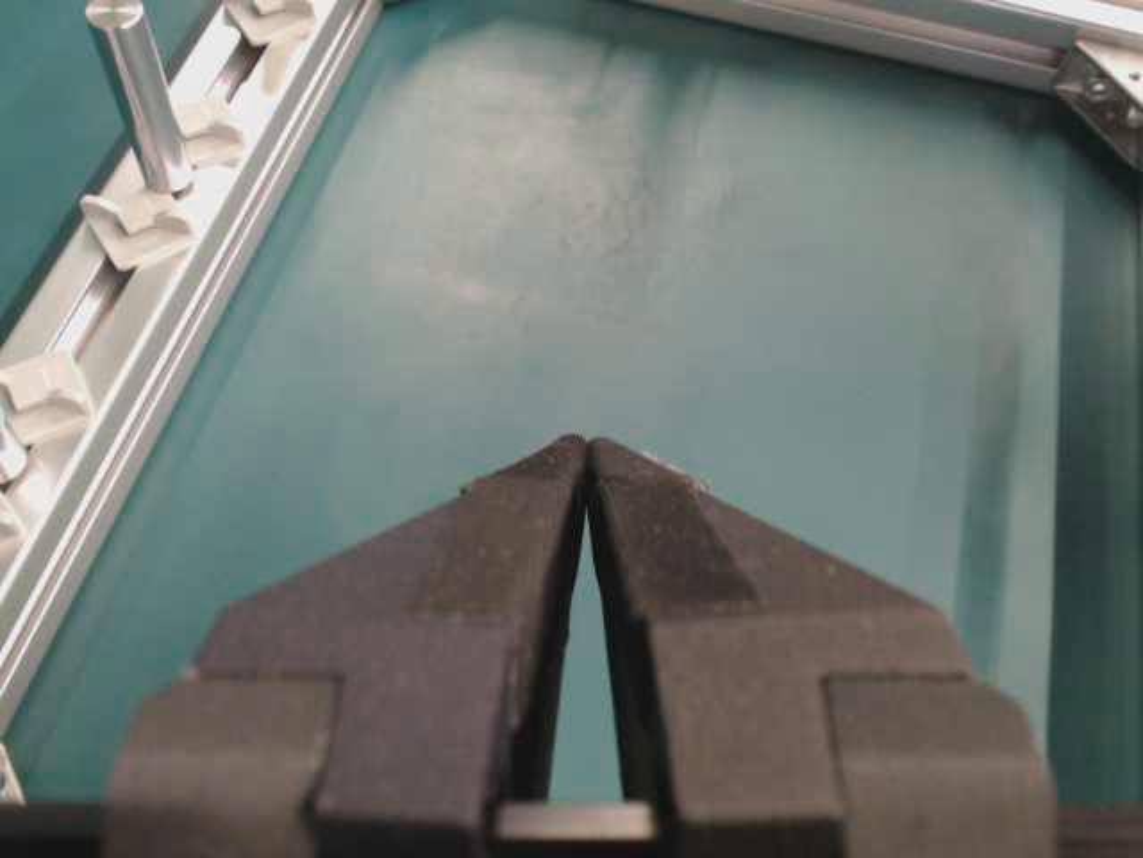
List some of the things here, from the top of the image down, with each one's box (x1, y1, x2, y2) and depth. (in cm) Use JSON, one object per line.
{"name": "silver metal rod", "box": [86, 0, 193, 193], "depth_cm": 23.8}
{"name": "aluminum profile rail", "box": [0, 0, 382, 729], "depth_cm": 25.3}

